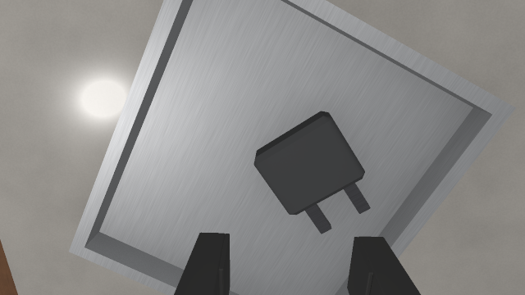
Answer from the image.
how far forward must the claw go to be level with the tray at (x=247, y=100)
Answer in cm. 6.9 centimetres.
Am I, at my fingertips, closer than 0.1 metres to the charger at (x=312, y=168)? Yes.
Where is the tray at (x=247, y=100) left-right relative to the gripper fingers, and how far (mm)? Left by 17 millimetres.
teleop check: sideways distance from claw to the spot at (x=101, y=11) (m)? Left by 0.085 metres.
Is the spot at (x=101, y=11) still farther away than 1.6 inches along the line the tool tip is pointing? Yes.
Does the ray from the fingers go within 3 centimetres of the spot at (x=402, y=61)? No.
